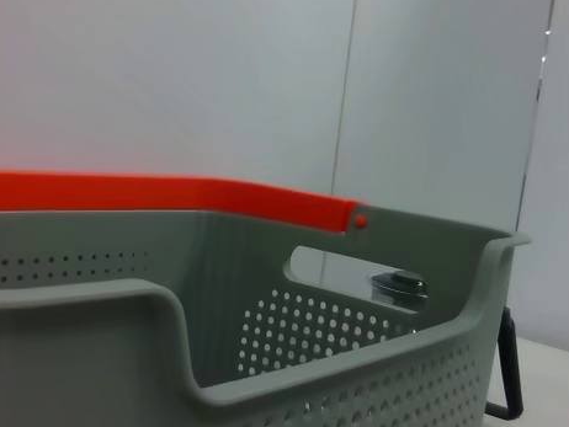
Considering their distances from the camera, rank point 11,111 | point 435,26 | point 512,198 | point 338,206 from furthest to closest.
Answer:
point 512,198 > point 435,26 > point 338,206 > point 11,111

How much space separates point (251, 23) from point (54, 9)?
6.84 inches

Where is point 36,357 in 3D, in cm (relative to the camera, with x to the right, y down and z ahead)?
(-5.8, 3.4, 17.6)

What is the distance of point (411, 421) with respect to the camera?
0.326 m

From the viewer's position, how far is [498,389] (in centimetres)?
73.0

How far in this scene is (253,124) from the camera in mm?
608

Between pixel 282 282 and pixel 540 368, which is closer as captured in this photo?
pixel 282 282

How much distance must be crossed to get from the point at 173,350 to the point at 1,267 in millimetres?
272

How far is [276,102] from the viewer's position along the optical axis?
62.4 cm

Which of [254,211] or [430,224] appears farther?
[254,211]

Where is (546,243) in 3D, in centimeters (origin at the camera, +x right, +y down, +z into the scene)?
(34.5, 3.9, 99.6)

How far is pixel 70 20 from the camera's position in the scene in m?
0.472

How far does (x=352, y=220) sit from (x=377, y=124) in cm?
25.9

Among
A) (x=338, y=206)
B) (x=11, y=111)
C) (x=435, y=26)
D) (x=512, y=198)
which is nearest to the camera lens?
(x=11, y=111)

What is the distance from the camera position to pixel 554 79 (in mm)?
987

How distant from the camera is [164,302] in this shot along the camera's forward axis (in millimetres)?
195

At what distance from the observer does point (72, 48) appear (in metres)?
0.475

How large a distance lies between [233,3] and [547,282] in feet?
2.051

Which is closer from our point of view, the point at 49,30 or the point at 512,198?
the point at 49,30

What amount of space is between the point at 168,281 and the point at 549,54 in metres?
0.676

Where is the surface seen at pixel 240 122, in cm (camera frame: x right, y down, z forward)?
(-3.5, -7.3, 59.7)

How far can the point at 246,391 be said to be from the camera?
22.8cm

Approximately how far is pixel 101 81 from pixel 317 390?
0.306m
